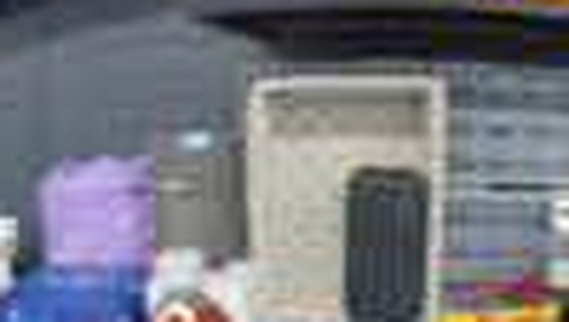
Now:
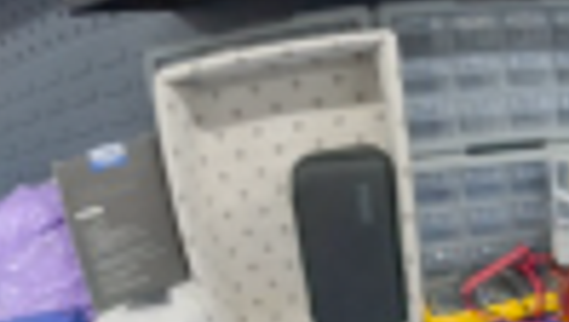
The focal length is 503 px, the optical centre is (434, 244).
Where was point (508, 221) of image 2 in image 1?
[514, 249]
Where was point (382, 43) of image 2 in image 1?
[433, 89]
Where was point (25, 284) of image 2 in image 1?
[96, 235]
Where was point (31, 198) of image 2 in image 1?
[114, 166]
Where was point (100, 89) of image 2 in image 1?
[183, 93]
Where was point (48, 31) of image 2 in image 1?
[143, 33]
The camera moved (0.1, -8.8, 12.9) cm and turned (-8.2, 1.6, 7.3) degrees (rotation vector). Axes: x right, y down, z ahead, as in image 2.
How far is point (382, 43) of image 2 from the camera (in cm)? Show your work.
In image 1: (433, 89)
Lens distortion: too large to triangulate
Depth ~ 46.3 cm
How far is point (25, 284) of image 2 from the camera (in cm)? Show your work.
In image 1: (96, 235)
Lens distortion: too large to triangulate
Depth ~ 49.9 cm
